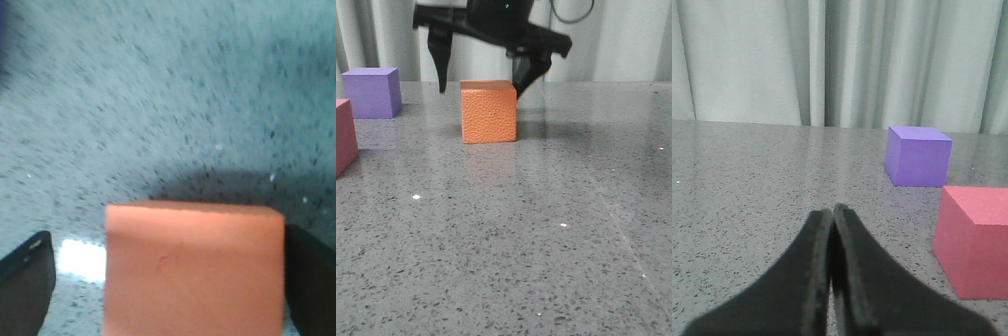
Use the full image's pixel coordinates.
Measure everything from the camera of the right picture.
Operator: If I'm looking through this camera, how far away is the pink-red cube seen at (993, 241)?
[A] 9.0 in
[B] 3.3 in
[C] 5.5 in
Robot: A
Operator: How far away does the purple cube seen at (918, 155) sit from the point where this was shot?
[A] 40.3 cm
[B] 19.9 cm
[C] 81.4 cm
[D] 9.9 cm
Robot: A
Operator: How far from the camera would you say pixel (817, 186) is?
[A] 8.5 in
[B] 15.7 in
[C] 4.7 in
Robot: B
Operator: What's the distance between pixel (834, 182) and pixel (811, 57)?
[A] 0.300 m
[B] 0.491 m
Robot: A
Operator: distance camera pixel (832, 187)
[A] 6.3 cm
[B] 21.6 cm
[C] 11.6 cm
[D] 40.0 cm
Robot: D
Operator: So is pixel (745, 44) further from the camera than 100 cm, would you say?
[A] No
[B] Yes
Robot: A
